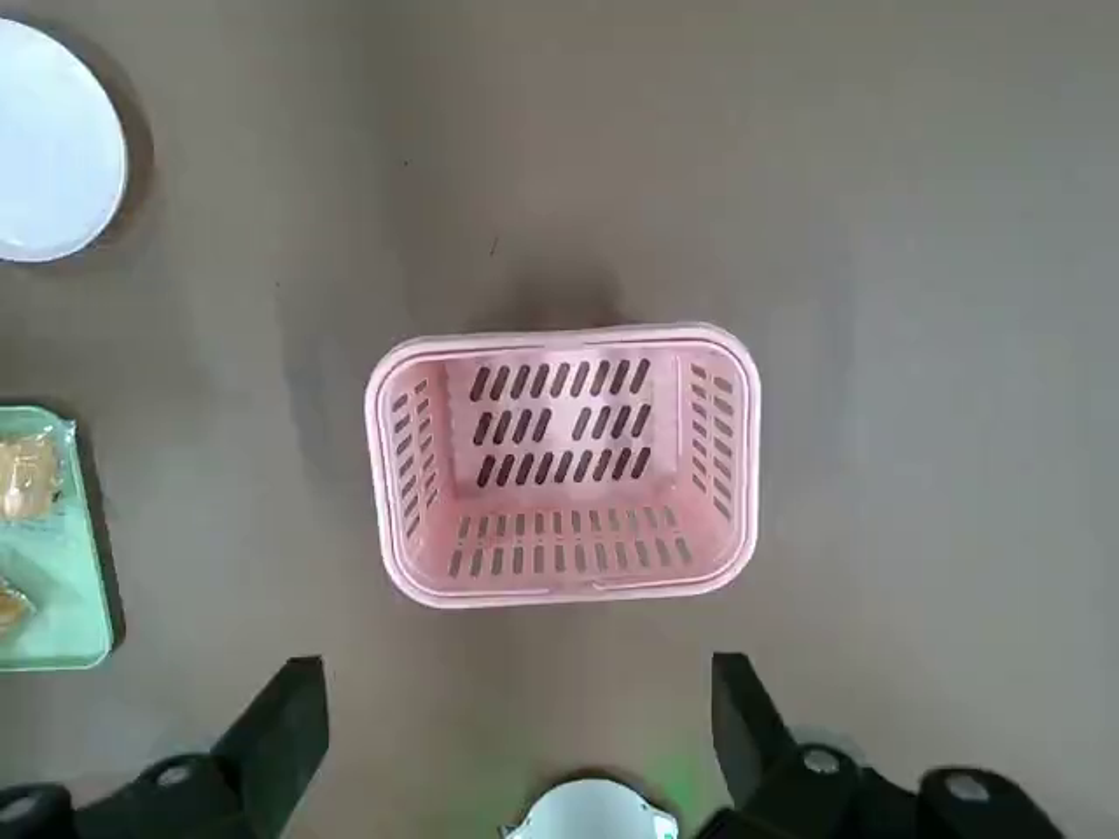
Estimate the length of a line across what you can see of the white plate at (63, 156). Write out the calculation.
True size ≈ 16.2 cm
Opposite edges: (63, 46), (63, 256)
Size in the image = 256 - 46 = 210 px
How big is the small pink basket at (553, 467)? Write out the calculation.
True size ≈ 27.3 cm
Opposite edges: (372, 476), (757, 456)
Size in the image = √((757 - 372)² + (476 - 456)²) = 386 px
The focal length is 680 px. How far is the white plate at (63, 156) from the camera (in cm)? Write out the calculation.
Distance from the camera = focal length × true size / size in the image = 680 × 16.2 / 210 = 52.5 cm
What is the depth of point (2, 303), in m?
0.592
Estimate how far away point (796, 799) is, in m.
0.089
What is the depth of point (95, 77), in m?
0.548
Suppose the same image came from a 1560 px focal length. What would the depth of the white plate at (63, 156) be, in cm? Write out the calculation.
Distance from the camera = focal length × true size / size in the image = 1560 × 16.2 / 210 = 120.3 cm
